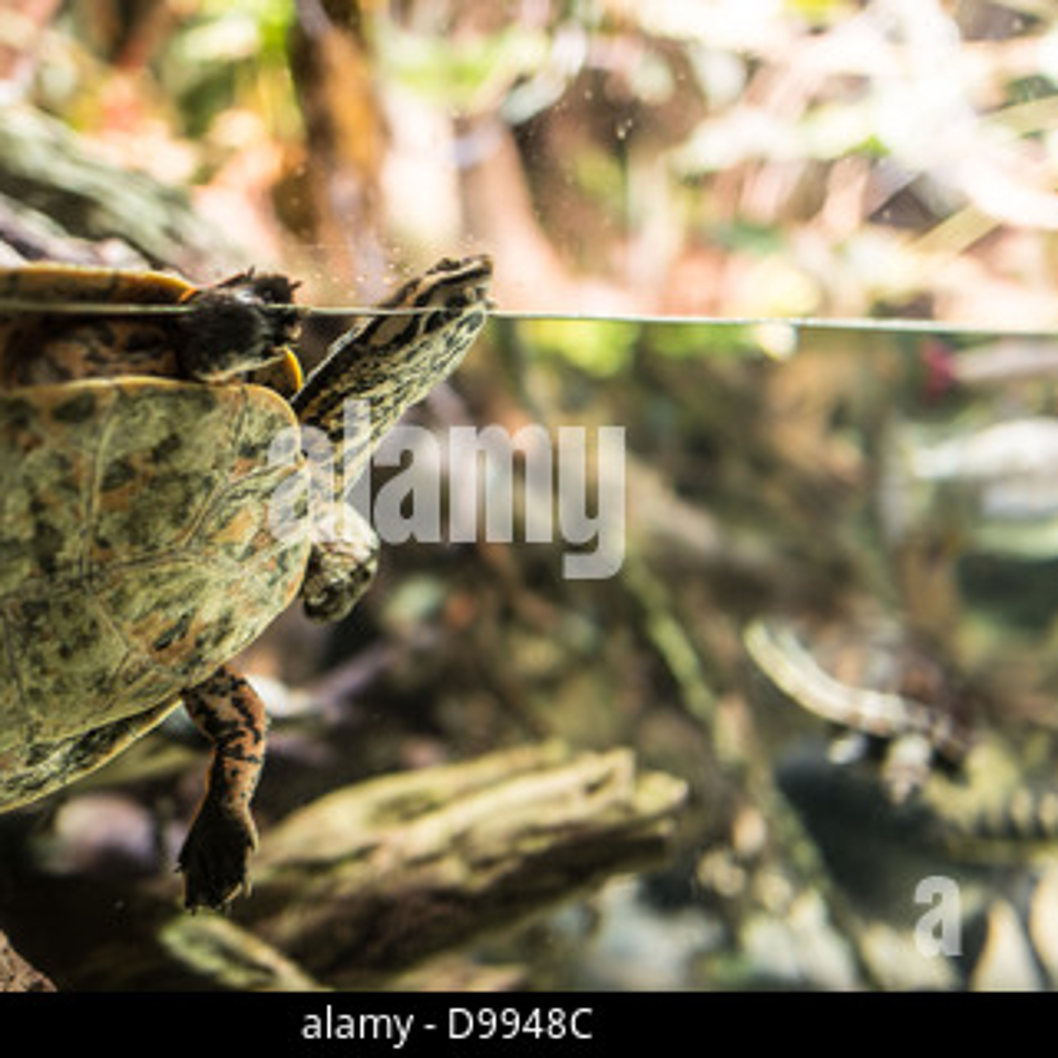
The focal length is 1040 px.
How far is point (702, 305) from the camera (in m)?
0.316
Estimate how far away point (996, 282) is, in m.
0.369
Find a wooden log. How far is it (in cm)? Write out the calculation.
Pixel: (451, 854)
Edges: (236, 917), (682, 785)
Span in the image = sqrt((682 - 236)^2 + (917 - 785)^2) = 465 px
True span: about 16.0 cm
Distance from the camera = focal length * true span / span in the image = 1040 * 16.0 / 465 = 35.8 cm
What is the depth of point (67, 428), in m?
0.227
